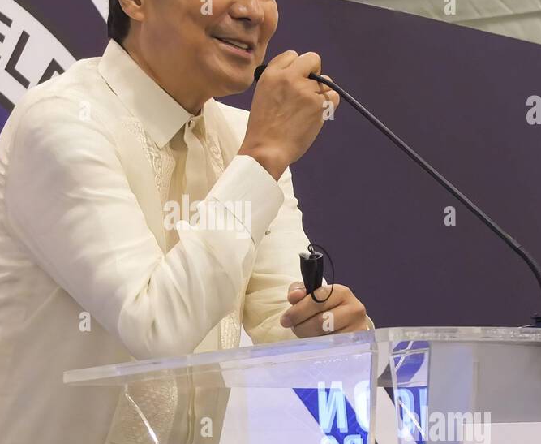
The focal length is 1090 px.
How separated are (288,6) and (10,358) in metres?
1.90

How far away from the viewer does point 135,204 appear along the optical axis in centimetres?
142

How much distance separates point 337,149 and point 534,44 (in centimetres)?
95

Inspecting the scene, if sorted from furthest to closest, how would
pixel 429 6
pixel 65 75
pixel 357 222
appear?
pixel 429 6, pixel 357 222, pixel 65 75

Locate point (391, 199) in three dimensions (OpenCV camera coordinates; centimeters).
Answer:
(37, -7, 339)

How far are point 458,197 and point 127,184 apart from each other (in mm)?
441

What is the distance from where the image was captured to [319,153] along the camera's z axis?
323 centimetres

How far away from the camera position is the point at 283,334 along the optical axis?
5.60 feet

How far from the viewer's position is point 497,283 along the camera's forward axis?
364cm

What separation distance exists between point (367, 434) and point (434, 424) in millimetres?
62

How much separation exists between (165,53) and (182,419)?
613 millimetres

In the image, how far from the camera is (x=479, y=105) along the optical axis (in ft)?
12.0

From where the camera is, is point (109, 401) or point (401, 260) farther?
point (401, 260)

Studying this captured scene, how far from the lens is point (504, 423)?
1.05 metres

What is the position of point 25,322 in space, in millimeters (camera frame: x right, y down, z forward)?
(-337, 138, 1485)

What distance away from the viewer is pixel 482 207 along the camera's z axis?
3.68 metres

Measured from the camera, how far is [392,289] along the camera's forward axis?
11.1 feet

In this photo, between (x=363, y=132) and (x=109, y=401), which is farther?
(x=363, y=132)

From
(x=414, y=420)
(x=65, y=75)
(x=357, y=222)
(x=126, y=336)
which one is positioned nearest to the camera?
(x=414, y=420)

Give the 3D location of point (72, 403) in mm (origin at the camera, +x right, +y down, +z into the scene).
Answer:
(-264, 242, 1440)

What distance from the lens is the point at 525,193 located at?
3.80 meters

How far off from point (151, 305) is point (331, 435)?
0.99ft

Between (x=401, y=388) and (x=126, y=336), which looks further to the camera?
(x=126, y=336)
